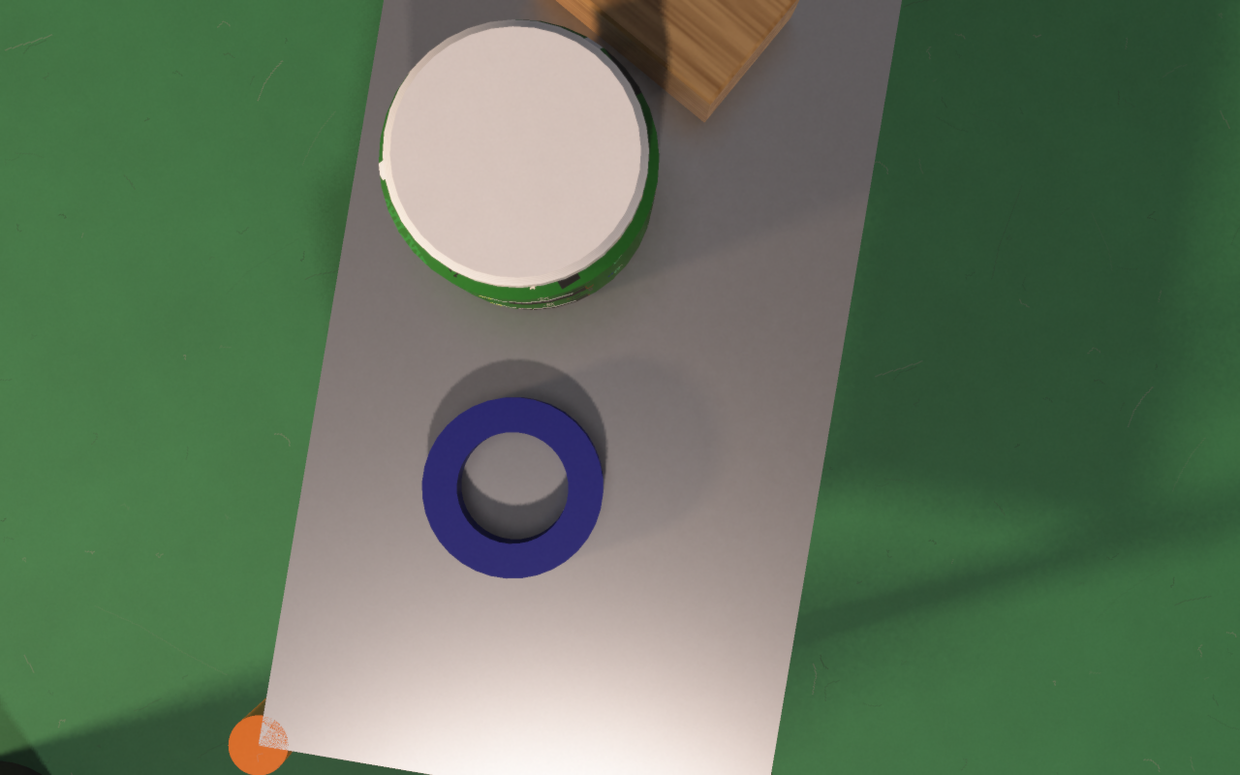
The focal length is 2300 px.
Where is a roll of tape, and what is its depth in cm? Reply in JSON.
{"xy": [463, 526], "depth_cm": 65.9}
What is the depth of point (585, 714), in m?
0.678
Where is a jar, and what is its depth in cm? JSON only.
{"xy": [520, 163], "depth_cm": 56.5}
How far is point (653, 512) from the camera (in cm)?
67.8
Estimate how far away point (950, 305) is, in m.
1.103
